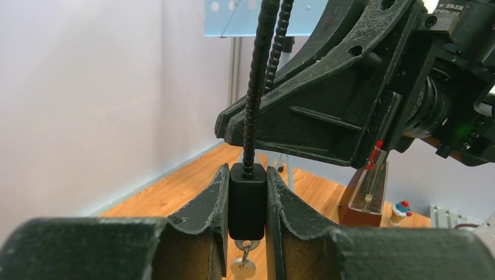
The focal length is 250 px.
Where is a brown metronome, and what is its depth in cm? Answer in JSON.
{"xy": [363, 196], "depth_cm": 60.5}
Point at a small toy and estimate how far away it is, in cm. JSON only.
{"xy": [401, 210], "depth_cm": 63.5}
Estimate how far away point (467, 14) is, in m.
0.17
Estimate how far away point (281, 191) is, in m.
0.10
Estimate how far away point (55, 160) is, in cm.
51.9
